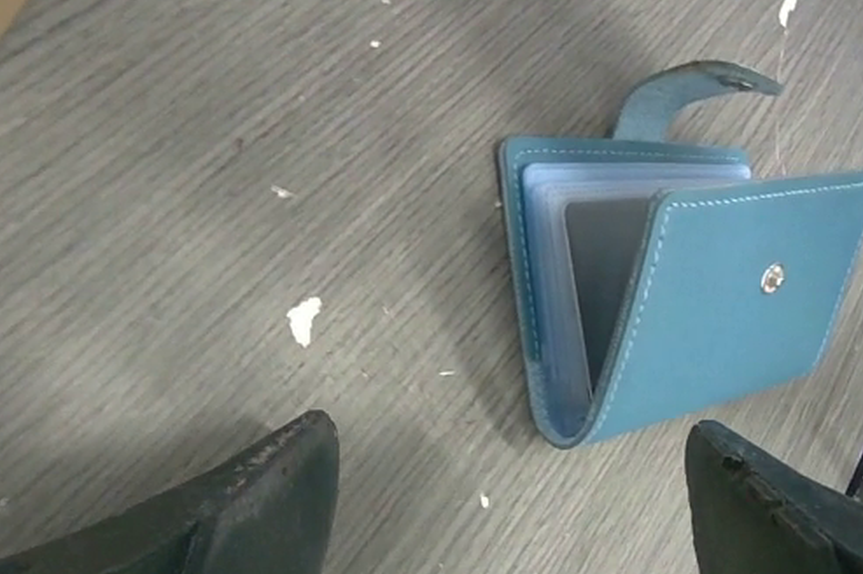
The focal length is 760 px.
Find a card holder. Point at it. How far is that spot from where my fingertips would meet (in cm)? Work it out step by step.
Where the fingertips would meet: pixel (508, 430), depth ≈ 14.9 cm
Card holder: pixel (709, 263), depth ≈ 17.2 cm
Forward = object depth − fingertip depth = 17.2 − 14.9 = 2.3 cm
Right of the fingertips ≈ 4.5 cm
Down from the fingertips ≈ -3.5 cm
Distance = √(forward² + right² + down²) = √(2.3² + 4.5² + (-3.5)²) = 6.1 cm
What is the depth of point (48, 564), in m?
0.075
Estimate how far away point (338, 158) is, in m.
0.169
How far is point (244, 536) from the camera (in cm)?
9.8
